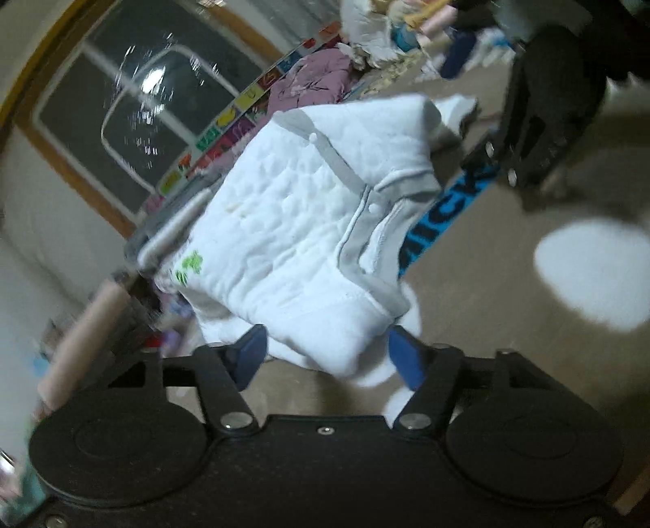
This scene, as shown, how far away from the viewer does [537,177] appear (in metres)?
0.117

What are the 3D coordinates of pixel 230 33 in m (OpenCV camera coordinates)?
(-0.605, -1.432, 1.425)

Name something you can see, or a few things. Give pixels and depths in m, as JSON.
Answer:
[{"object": "brown Mickey Mouse blanket", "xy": [500, 284], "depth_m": 0.132}, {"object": "white quilted garment", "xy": [309, 219], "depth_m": 0.233}, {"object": "pink roll", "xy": [81, 337], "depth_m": 0.334}]

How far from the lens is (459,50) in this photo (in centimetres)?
17.1

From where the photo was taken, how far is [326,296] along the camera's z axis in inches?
7.05

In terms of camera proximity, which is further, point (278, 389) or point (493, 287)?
point (278, 389)

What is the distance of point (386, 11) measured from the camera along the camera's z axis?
0.758 meters

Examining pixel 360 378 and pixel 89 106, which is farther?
pixel 89 106

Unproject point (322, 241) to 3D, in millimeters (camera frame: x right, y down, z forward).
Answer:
(-3, -15, 223)

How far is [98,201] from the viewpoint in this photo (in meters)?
1.554

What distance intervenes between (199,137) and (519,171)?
1822 millimetres

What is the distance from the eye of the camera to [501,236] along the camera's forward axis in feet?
0.490

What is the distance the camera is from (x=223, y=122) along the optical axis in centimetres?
157.8

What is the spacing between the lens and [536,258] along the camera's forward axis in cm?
12.5

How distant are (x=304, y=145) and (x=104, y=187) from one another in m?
1.972

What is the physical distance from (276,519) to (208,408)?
0.115 feet

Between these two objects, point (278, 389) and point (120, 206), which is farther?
point (120, 206)

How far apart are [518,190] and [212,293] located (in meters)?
0.219
